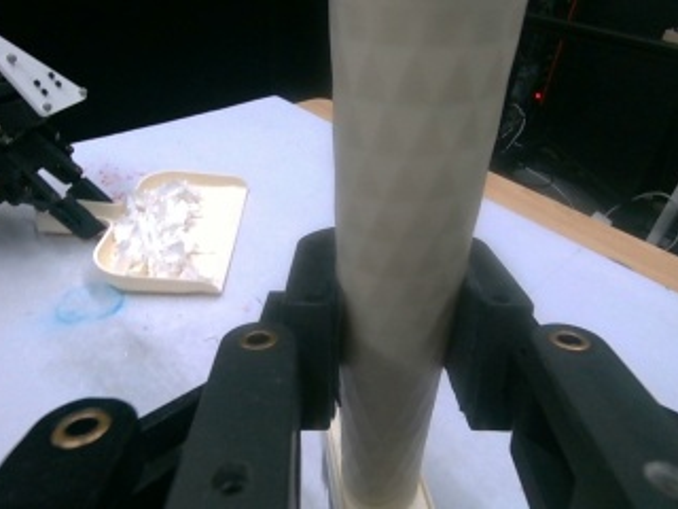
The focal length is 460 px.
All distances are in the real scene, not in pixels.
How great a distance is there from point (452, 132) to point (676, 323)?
40.7 cm

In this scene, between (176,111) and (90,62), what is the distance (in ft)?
0.862

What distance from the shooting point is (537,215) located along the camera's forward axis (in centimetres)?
52.2

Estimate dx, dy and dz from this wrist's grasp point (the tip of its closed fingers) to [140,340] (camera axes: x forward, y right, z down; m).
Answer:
(0.219, -0.153, 0.055)

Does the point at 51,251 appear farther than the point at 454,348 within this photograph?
Yes

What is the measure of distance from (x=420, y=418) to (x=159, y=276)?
0.311m

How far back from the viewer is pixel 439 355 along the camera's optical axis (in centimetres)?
9.0

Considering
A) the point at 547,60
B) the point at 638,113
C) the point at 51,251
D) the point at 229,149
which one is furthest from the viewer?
the point at 547,60

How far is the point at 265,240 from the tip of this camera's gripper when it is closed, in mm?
331

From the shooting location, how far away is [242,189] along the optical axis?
1.641 feet

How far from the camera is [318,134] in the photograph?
0.631 meters

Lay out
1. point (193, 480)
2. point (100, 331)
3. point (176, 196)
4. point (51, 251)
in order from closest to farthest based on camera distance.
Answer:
point (193, 480) → point (100, 331) → point (51, 251) → point (176, 196)

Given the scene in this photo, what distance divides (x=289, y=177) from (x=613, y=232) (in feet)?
1.212

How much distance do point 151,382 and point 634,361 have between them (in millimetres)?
342

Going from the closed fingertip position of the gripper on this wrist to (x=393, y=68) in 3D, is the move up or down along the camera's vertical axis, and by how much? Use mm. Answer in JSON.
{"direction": "up", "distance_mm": 30}

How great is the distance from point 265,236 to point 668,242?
1.524 metres

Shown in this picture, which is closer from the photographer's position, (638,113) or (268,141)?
(268,141)

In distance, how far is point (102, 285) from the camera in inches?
14.75

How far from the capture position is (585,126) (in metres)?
1.733

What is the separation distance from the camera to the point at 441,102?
60 mm

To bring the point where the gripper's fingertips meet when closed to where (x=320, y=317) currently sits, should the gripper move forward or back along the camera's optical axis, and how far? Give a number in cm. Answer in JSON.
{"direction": "back", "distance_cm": 3.6}

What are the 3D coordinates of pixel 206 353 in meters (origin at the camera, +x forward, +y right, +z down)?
(0.325, -0.092, 0.069)

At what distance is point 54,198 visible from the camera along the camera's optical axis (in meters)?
0.377

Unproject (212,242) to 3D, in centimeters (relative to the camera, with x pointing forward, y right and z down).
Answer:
(42.0, -11.4, -1.1)

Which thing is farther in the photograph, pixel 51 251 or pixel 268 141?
pixel 268 141

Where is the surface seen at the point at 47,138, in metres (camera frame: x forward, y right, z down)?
(0.400, -0.250, -0.100)

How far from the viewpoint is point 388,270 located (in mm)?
76
